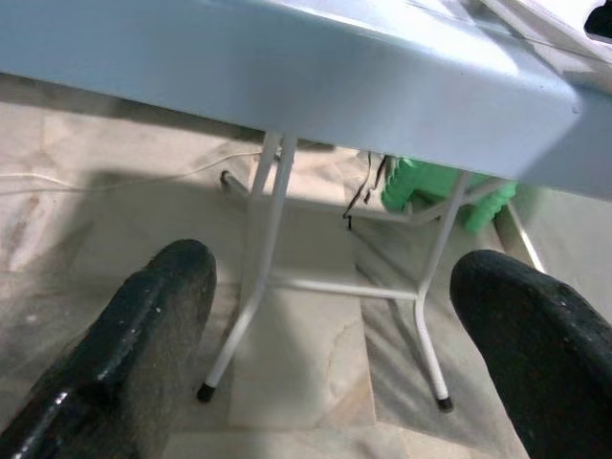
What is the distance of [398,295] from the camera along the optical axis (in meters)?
0.873

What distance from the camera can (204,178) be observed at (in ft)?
3.639

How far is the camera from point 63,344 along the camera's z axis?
777 mm

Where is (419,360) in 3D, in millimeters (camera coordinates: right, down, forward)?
(258, 304, 922)

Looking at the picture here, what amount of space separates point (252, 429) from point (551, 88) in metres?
0.786

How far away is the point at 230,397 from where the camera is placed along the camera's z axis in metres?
0.784

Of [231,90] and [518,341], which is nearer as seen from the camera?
[518,341]

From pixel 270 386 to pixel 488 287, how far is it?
0.796 m

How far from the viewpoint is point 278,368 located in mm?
836

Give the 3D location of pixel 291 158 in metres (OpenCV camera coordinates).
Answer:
(-0.035, -0.132, 0.689)

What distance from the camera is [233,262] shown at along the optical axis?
0.962m

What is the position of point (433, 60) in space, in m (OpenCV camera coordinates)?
(0.043, -0.061, 0.136)

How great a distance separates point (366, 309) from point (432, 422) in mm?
284

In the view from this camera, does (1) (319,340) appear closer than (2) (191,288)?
No

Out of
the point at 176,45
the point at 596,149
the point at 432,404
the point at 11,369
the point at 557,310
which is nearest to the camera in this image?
the point at 557,310

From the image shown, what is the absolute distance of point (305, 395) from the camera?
0.816 metres

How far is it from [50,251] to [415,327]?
88.2 cm

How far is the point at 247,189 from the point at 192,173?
6.38 inches

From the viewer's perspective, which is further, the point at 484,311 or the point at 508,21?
the point at 508,21

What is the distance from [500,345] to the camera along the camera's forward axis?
8.2cm

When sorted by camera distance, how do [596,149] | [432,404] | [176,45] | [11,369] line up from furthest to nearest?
[432,404] → [11,369] → [596,149] → [176,45]

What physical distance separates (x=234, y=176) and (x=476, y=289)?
3.615ft

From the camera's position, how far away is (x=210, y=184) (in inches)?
43.39
